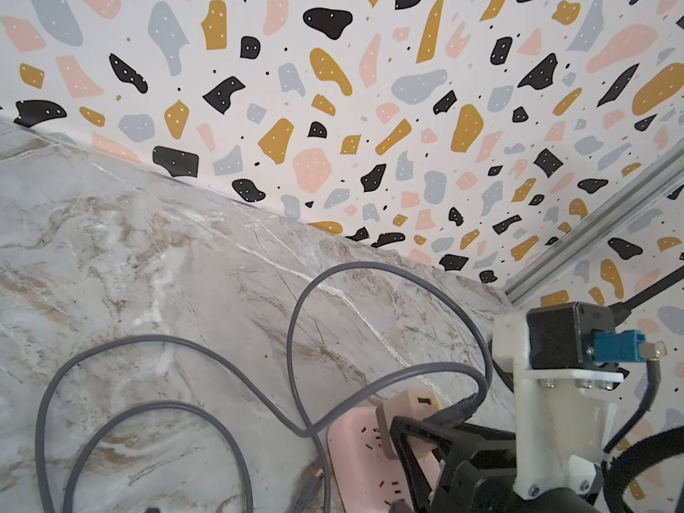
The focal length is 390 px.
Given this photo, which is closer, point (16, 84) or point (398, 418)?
point (398, 418)

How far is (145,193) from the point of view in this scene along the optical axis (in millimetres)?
409

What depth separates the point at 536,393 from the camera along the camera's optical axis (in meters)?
0.21

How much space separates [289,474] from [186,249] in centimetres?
23.2

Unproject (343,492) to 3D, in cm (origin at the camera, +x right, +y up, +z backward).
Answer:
(0.0, -17.5, -29.3)

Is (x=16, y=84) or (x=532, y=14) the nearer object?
(x=16, y=84)

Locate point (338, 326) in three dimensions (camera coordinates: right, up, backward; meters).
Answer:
(-0.007, -0.078, -0.447)

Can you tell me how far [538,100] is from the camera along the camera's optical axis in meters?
0.57

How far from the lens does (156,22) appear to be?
38.3 cm

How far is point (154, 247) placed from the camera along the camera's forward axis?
0.36 metres

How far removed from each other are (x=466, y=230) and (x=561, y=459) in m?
0.52

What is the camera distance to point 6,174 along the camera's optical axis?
31.9 cm

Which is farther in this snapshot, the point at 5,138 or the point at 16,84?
the point at 16,84

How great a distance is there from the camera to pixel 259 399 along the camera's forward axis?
318 millimetres

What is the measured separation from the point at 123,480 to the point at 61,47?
38.9 cm

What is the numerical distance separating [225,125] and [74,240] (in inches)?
8.83

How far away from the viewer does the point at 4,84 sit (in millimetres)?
366

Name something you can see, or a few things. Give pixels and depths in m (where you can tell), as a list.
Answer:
- small plug [305, 500]: 0.280 m
- grey cable [142, 338]
